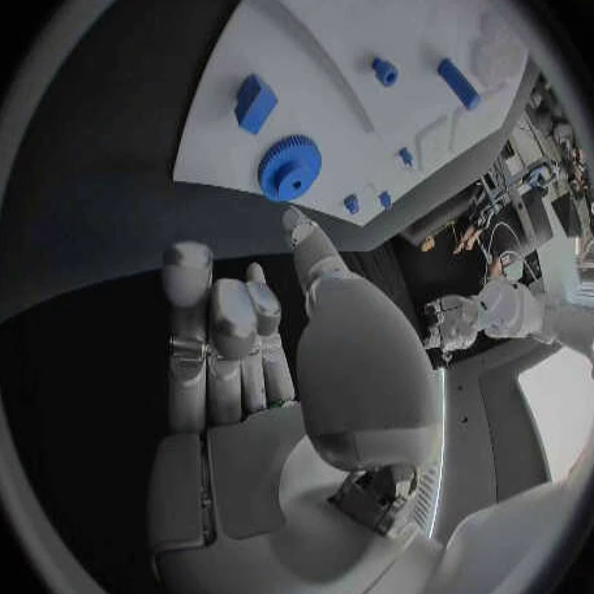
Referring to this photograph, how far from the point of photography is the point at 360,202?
0.28 metres

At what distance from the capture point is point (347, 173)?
19.5 cm

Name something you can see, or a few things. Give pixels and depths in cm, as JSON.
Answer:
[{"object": "gear", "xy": [289, 167], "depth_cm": 13.0}]

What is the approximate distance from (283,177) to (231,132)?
0.05m

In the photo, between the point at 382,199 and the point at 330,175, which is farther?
the point at 382,199

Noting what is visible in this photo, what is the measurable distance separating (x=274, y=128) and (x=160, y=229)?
134 millimetres

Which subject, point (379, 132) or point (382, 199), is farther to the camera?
point (382, 199)

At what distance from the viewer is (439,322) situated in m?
0.29

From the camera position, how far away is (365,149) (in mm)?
163

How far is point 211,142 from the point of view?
3.81 inches

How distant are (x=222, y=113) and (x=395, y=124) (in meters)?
0.17

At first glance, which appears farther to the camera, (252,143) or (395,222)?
(395,222)

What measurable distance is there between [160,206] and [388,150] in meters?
0.26

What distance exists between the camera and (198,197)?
0.14 metres

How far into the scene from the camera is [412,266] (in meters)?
2.43

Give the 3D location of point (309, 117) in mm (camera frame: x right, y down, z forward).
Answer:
(10, -112, 111)

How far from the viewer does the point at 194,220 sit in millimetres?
162

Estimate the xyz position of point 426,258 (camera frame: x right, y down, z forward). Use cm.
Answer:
(202.1, -49.3, 228.7)
